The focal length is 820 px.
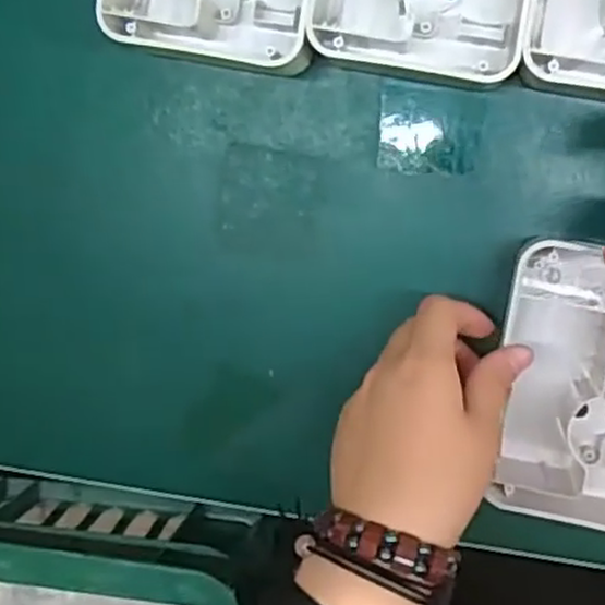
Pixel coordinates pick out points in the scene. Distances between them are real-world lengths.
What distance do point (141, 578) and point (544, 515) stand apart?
0.186m

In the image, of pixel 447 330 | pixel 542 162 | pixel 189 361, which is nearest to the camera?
pixel 447 330

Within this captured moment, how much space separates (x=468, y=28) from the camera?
38.1 cm

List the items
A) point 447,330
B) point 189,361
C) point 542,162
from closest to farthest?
point 447,330 < point 542,162 < point 189,361

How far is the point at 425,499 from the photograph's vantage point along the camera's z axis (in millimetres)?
319

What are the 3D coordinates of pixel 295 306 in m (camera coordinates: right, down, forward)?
(-0.003, 0.002, 0.430)

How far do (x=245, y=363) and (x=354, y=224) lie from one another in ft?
0.304

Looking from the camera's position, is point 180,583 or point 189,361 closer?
point 180,583

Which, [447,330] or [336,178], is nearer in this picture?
[447,330]

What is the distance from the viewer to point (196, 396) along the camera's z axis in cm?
44.7

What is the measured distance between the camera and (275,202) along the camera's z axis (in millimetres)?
422

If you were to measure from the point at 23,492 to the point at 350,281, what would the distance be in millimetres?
228

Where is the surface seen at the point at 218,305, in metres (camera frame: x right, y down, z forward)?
(-0.043, 0.001, 0.438)

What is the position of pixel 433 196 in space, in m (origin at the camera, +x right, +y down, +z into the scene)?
(0.067, -0.054, 0.411)

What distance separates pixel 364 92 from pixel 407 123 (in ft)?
0.089

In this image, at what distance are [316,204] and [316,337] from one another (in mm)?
69

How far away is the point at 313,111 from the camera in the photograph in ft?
1.359

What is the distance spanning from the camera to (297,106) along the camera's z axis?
0.415 metres

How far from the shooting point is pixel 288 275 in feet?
1.405

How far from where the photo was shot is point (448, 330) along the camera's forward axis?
355mm

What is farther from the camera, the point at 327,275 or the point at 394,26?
the point at 327,275

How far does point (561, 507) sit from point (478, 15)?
0.776 feet

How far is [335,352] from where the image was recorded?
0.430m
